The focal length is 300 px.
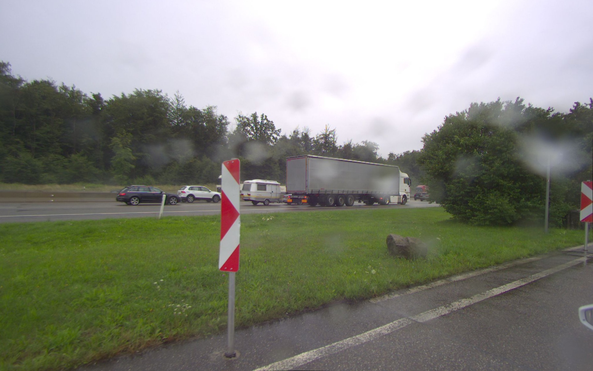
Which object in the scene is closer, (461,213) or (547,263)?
(547,263)

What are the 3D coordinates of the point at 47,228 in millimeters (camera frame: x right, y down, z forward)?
(-7406, 1152, 8955)

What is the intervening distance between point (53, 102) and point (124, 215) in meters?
78.4

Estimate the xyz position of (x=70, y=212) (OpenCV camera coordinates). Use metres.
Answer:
(-9.56, 1.00, 12.74)

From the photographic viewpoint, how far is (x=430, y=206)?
25052 mm

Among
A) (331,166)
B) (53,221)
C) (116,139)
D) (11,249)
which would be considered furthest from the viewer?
(116,139)

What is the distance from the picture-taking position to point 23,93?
7448 centimetres

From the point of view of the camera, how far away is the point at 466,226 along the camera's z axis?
11.1 meters

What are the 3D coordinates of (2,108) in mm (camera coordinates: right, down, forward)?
(-66724, -17047, 68560)

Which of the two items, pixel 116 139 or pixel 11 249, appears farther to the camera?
pixel 116 139

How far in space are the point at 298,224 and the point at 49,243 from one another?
7651 millimetres

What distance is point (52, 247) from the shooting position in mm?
7473

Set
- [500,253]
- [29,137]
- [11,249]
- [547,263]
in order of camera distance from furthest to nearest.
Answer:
[29,137] > [547,263] > [11,249] > [500,253]

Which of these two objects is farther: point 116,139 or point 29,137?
point 29,137

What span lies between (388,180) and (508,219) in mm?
19518

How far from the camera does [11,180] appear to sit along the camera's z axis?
172ft

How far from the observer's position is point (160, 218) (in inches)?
462

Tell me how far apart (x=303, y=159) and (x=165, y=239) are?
1614 cm

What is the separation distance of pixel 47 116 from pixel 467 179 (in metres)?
89.3

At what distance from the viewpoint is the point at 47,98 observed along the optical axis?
68632mm

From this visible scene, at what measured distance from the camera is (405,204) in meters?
25.6

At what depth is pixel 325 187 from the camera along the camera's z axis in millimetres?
25273

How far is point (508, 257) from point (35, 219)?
13.4m
